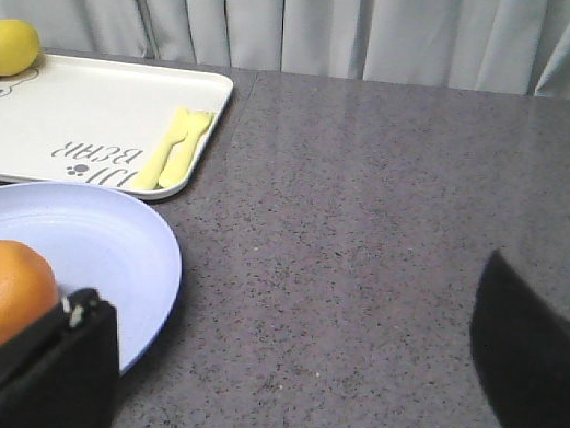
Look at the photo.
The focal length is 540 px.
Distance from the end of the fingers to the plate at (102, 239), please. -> 34.8 cm
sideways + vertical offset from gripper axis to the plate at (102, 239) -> 14.7 cm to the left; 12.9 cm down
